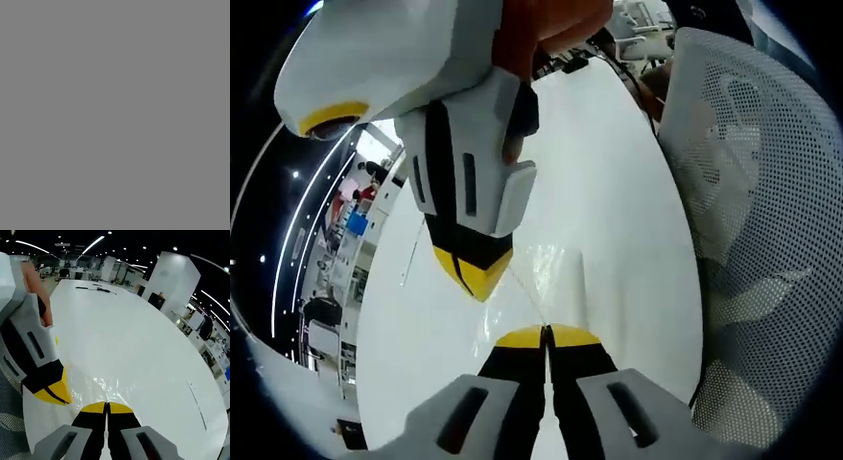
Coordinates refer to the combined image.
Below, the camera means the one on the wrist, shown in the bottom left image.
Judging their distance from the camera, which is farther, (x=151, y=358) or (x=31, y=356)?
(x=151, y=358)

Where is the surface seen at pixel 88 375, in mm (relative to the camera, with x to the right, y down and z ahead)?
(-65, 75, 231)

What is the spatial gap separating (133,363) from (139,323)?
0.319 metres

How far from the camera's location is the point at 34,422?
0.333 feet

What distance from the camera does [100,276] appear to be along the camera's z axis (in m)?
3.701

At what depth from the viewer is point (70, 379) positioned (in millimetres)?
207

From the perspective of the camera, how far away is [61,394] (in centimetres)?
9.6

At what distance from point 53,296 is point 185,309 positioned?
2.560 m

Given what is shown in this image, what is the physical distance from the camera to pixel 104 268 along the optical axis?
3.558 metres

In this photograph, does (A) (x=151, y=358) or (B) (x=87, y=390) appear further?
(A) (x=151, y=358)

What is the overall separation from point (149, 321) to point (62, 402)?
67.7 cm

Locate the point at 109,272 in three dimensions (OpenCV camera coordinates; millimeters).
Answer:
(-142, -3295, 3687)

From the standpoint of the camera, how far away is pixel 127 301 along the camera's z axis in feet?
2.792

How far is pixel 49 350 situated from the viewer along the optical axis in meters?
0.075

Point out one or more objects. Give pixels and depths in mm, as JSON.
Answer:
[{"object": "white table", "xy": [144, 340], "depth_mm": 445}, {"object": "zip bag", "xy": [96, 390], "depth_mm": 211}]

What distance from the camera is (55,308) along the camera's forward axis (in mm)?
403

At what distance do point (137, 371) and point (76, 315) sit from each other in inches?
13.21

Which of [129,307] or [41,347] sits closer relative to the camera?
[41,347]
